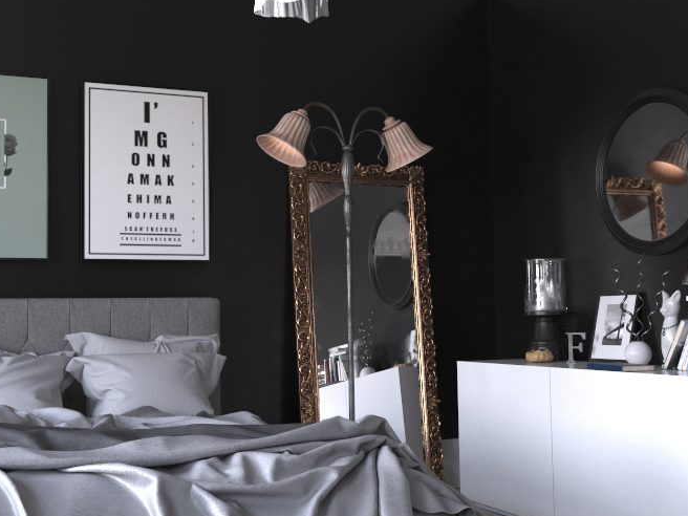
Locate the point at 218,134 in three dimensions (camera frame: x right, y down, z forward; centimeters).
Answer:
(-79, -78, 584)

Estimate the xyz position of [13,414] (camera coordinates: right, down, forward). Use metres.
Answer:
(-1.36, 0.64, 3.77)

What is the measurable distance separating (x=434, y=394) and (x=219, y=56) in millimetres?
2609

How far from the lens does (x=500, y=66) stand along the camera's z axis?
660 centimetres

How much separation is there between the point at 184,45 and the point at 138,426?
2.75m

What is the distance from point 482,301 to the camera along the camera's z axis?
259 inches

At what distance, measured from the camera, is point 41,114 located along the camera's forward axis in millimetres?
5337

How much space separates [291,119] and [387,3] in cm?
163

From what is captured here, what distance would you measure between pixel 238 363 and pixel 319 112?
68.1 inches

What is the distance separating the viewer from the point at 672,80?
16.8 feet

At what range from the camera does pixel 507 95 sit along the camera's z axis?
6526 millimetres

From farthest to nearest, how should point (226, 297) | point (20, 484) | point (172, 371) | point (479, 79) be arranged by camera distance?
point (479, 79) > point (226, 297) > point (172, 371) > point (20, 484)

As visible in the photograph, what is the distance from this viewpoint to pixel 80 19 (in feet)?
18.1

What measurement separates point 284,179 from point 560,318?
197 centimetres

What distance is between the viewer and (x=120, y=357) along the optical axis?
491 cm

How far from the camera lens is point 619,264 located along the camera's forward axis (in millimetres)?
5486

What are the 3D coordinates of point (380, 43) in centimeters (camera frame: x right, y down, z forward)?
(25, -147, 637)

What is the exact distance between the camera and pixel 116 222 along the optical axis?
5480mm

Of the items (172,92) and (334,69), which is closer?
(172,92)

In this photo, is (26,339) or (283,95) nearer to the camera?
(26,339)

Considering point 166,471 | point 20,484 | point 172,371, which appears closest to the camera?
point 20,484

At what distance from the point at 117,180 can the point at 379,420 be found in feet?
8.47

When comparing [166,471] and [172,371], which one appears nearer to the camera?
[166,471]
